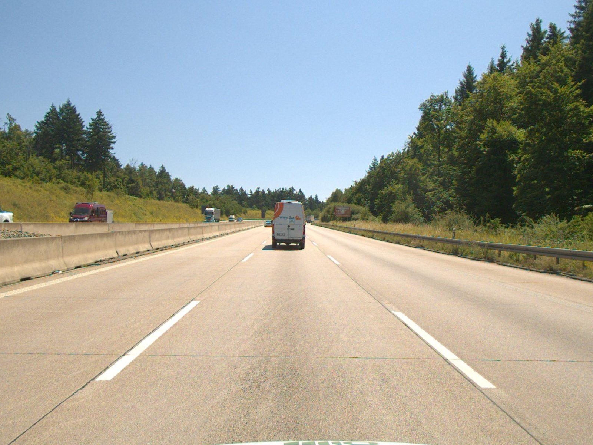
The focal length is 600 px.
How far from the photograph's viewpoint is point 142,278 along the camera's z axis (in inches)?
629

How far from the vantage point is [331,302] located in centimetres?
1175

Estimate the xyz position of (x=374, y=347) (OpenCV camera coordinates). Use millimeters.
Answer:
(978, 1489, 7502)

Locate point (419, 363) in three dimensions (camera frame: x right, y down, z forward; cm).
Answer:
(137, 150, 667)

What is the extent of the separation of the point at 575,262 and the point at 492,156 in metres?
45.3

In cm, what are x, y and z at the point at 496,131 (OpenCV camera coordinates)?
(2177, -945, 6498)

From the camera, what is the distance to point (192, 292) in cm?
1308

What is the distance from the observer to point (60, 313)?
9823 millimetres

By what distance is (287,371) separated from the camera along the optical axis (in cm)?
623

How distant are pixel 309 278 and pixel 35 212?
69385 millimetres

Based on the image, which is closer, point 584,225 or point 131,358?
point 131,358

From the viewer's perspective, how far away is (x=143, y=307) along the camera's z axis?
10.6 metres

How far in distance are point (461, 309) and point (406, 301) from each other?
1439 millimetres

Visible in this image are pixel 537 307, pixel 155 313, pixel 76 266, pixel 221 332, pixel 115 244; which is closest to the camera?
pixel 221 332

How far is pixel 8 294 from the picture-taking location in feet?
39.4

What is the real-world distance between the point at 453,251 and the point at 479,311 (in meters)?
23.3

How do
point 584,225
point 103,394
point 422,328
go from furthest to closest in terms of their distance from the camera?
point 584,225
point 422,328
point 103,394

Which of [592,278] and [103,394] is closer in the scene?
[103,394]

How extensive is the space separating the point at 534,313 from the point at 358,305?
123 inches

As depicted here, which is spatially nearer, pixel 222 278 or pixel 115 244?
pixel 222 278

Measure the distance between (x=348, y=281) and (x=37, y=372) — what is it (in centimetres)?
1095

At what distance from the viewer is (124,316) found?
954 centimetres

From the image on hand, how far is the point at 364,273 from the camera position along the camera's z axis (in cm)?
1904
